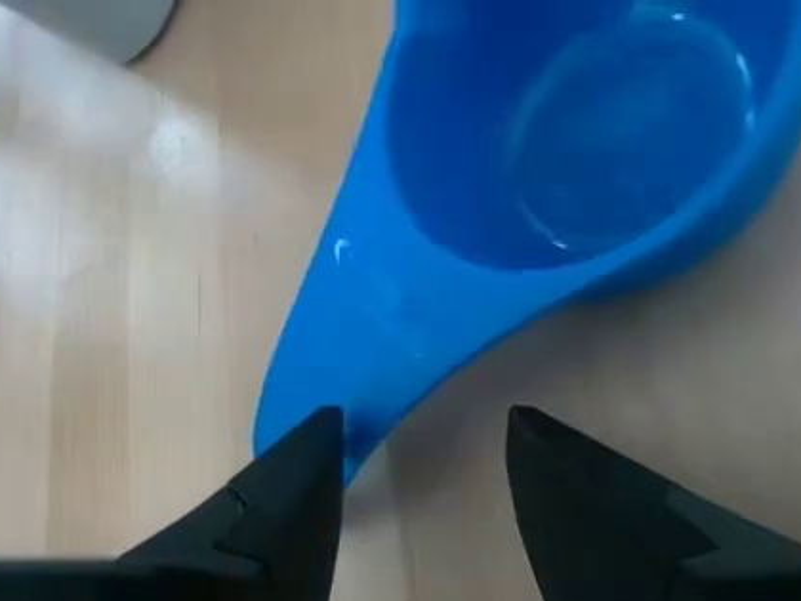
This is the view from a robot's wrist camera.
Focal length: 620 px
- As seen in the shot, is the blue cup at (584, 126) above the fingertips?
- Yes.
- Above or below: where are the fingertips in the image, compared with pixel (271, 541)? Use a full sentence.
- In the image, the fingertips are above pixel (271, 541).
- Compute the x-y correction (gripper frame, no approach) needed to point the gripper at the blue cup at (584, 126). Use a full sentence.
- The alignment correction needed for the blue cup at (584, 126) in the gripper's frame is 1.1 inches right and 2.1 inches up.
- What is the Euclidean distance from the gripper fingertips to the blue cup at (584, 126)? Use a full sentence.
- The distance from the fingertips to the blue cup at (584, 126) is 2.5 inches.
